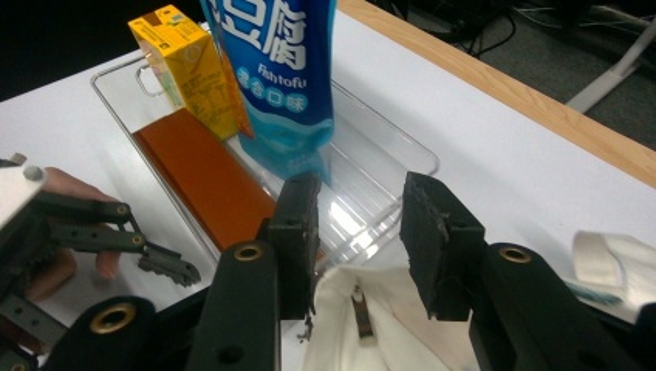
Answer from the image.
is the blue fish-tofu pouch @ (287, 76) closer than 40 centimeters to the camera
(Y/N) Y
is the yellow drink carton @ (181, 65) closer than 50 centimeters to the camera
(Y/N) Y
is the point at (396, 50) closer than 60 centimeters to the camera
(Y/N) Y
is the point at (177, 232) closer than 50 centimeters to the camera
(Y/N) Y
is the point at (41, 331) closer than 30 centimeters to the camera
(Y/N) Y
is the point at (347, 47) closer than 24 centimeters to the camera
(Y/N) N
